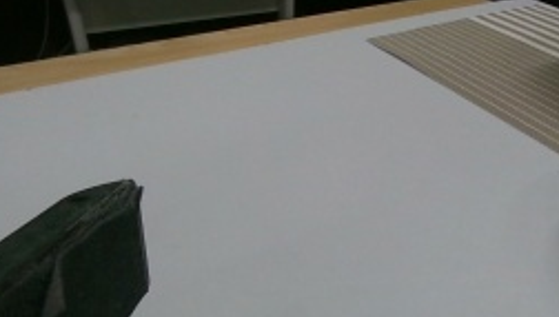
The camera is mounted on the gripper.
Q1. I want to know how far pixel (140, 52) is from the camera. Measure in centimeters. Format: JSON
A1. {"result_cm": 46.6}

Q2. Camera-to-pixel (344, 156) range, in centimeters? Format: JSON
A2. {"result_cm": 31.2}

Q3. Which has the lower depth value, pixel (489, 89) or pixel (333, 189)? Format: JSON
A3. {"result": "pixel (333, 189)"}

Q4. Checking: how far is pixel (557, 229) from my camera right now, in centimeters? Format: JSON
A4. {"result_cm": 25.6}

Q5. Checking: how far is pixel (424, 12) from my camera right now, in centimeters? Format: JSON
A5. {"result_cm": 60.5}

